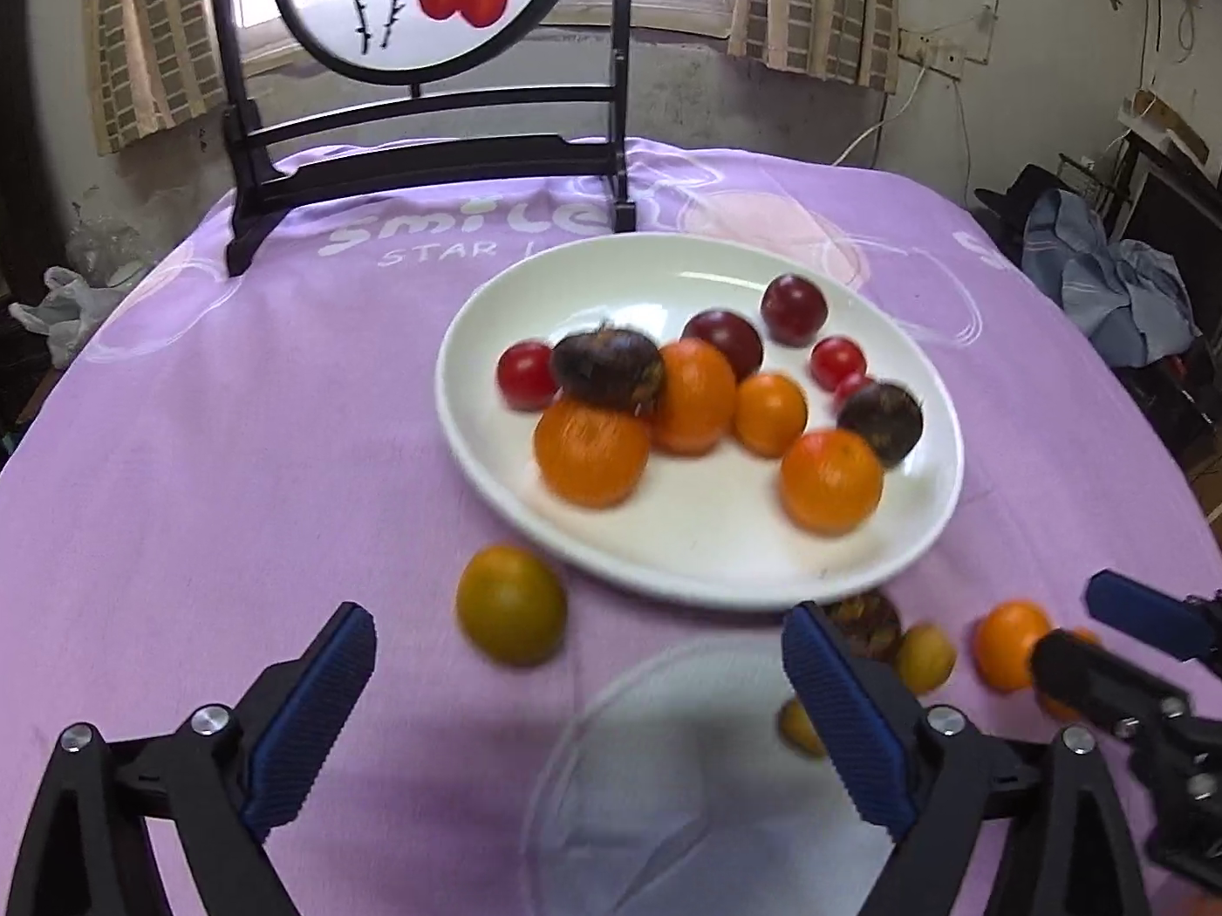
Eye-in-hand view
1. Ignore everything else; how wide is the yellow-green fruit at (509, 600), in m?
0.036
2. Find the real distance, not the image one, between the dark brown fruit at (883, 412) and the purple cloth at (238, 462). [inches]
12.2
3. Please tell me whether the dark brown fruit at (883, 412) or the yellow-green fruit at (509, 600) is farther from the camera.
dark brown fruit
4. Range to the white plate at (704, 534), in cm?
20.7
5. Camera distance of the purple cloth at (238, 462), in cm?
23.6
